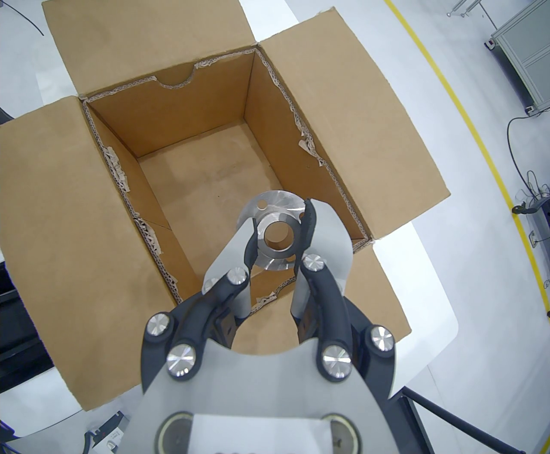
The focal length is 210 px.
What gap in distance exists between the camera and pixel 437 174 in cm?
25.6

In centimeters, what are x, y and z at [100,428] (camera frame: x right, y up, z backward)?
(-63.5, -80.3, -69.8)

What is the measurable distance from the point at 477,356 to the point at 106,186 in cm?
205.0

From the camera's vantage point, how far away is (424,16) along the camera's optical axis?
65.28 inches

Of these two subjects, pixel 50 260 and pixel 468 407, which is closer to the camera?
pixel 50 260

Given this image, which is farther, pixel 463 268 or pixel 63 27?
pixel 463 268

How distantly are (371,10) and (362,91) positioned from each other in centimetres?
210.7

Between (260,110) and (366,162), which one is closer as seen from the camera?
(366,162)

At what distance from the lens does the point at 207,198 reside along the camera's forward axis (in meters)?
0.377

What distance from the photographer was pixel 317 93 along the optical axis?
0.261 meters

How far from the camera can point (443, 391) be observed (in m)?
1.091

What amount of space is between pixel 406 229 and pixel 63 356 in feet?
1.944

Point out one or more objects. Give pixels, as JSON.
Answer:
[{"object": "metal ring", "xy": [271, 206]}]

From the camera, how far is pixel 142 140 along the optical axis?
328 mm

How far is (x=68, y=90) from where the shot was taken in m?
0.364

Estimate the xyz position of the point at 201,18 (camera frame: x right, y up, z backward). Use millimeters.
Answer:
(-83, 256, -246)

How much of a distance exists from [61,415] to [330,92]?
97.0 centimetres

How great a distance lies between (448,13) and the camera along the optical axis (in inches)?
69.45
